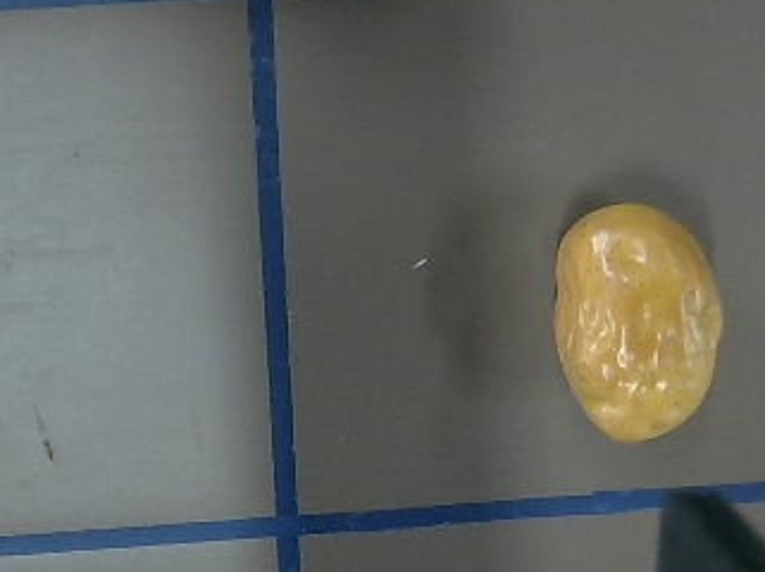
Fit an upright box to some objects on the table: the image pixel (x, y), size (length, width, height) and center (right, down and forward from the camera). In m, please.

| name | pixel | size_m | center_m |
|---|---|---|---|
| orange oval toy food | [639, 313] | [0.088, 0.059, 0.052] | [0.098, 0.011, 0.467] |

